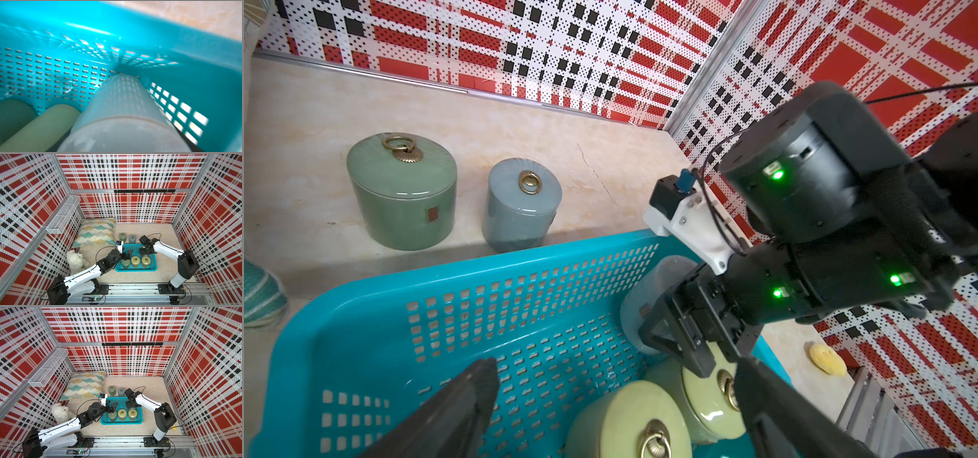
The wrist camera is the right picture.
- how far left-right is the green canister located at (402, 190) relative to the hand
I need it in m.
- left by 0.184 m
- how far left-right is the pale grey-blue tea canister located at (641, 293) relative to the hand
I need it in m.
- right by 0.030 m
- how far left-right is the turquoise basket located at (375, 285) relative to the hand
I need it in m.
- left by 0.146 m
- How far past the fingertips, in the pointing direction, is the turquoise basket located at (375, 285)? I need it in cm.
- 6.2 cm
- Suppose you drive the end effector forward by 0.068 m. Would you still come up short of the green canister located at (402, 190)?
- yes
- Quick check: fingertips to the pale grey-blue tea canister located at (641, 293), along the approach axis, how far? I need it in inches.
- 6.4 in
